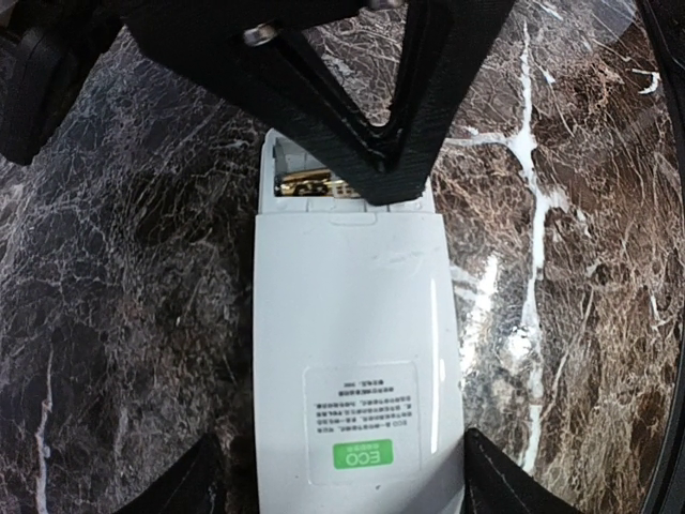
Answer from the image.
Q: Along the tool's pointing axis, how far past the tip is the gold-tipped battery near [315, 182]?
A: Measured along the approach axis, the fingertips are short of the gold-tipped battery near [315, 182] by 44 mm.
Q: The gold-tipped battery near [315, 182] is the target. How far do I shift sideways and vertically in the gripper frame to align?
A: The alignment correction needed for the gold-tipped battery near [315, 182] in the end effector's frame is 8 mm to the left and 64 mm up.
